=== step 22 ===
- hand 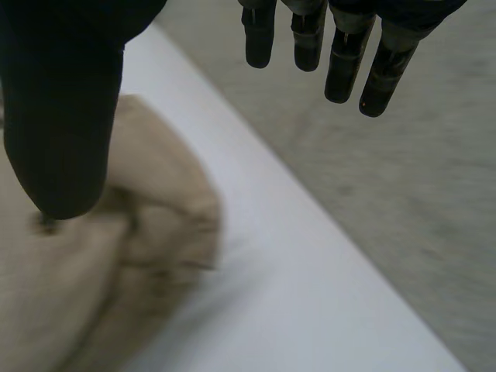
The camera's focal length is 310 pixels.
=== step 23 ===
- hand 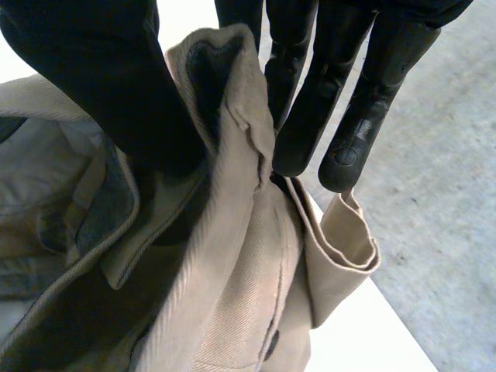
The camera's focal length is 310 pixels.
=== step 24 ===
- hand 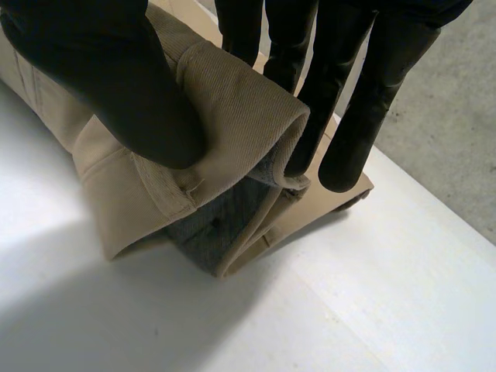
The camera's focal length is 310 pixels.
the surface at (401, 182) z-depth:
60cm
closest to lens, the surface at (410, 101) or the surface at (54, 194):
the surface at (54, 194)
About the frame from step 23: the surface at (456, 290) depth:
56cm
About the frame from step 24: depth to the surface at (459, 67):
56cm
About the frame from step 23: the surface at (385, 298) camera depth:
62cm
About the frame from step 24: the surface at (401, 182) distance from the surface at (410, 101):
17cm
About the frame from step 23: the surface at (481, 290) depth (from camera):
54cm
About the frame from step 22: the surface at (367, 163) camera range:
66cm
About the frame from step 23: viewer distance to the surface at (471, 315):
54cm
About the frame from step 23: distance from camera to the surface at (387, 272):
63cm
